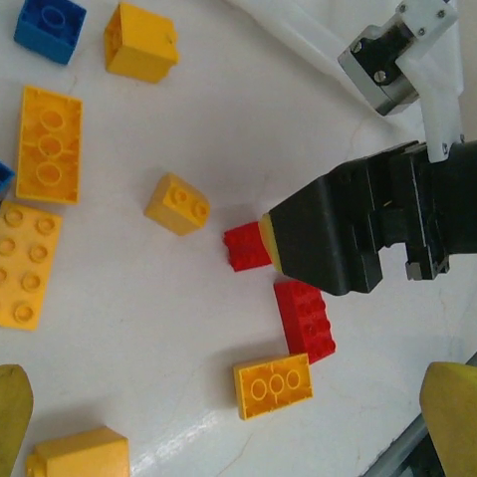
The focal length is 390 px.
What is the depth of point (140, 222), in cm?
25.6
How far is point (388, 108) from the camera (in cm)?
19.7
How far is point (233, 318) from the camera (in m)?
0.282
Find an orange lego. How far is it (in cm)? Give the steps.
Position in the image: (49, 169)
Edge pixels: (19, 142), (80, 147)
Span in pixels = √((80 - 19)² + (147 - 142)²) = 61 px
Actual span ≈ 3.1 cm
Depth = focal length · actual span / span in pixels = 390 · 3.1 / 61 = 19.8 cm
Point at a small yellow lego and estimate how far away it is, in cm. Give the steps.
Position in the image: (276, 383)
Edge pixels: (269, 361), (277, 408)
Span in pixels = √((277 - 269)² + (408 - 361)²) = 48 px
Actual span ≈ 3.2 cm
Depth = focal length · actual span / span in pixels = 390 · 3.2 / 48 = 26.0 cm
